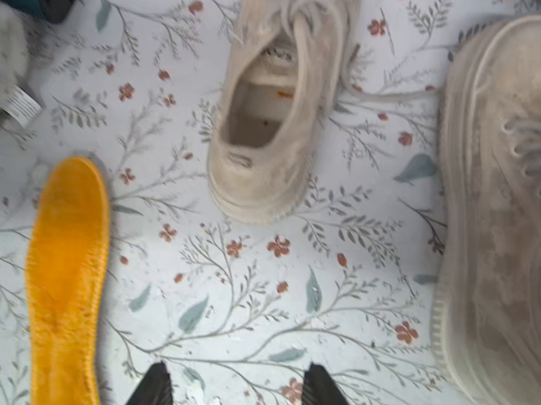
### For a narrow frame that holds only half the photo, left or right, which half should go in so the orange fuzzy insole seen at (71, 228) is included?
left

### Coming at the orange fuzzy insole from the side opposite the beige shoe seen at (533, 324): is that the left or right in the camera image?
left

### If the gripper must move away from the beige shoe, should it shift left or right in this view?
left

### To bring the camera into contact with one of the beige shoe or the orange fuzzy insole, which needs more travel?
the orange fuzzy insole

